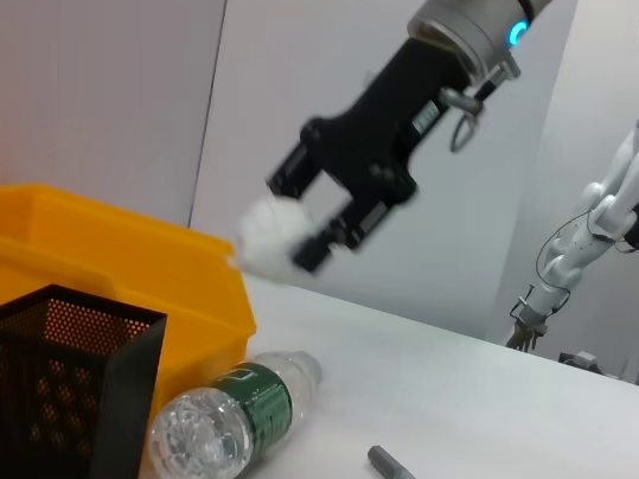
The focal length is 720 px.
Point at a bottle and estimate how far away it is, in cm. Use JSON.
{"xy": [215, 429], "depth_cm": 42.5}
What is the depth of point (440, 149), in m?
0.88
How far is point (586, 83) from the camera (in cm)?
242.1
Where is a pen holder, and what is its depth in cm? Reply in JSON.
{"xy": [80, 352], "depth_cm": 34.6}
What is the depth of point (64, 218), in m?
0.59
